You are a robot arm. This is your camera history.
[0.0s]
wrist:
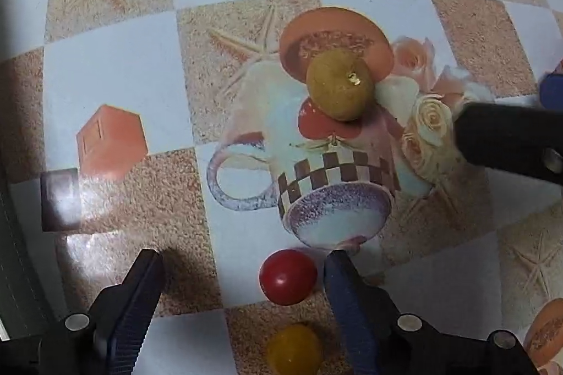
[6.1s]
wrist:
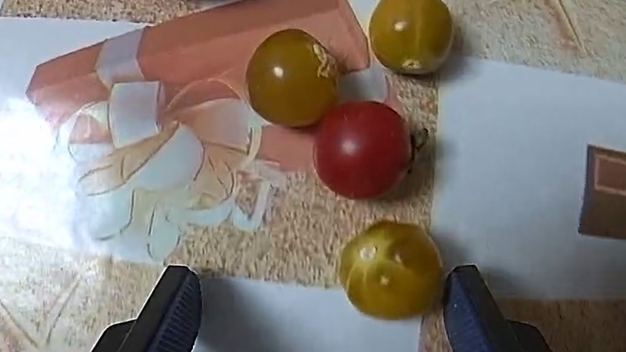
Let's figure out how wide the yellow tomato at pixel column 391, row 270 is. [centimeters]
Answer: 2.4
